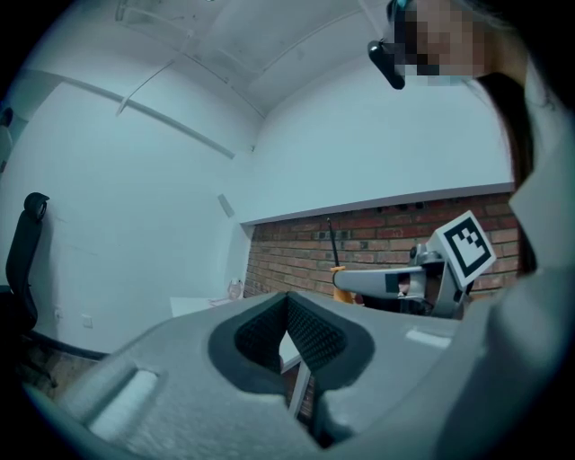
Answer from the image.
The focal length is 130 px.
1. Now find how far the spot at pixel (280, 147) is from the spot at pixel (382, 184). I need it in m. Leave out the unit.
0.935
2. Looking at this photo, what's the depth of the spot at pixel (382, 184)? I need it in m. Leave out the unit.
0.493
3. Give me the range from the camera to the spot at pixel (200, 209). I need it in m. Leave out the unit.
1.073
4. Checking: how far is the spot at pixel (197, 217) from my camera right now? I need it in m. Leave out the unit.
1.045
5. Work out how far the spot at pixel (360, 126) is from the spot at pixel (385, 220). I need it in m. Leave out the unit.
0.566
